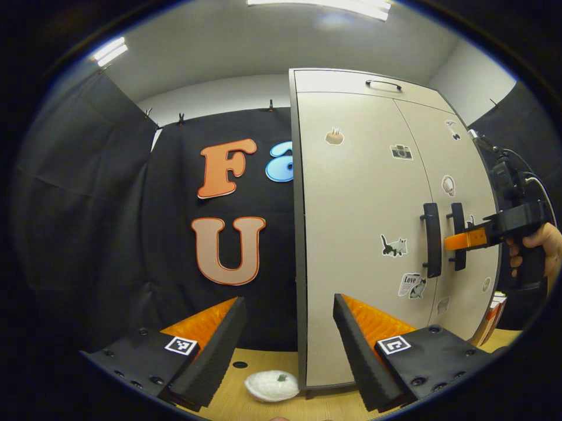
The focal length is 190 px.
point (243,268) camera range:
27.8 inches.
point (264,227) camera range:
28.7 inches.
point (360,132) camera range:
12.9 inches.
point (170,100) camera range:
57.4 inches.
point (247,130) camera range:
33.8 inches.
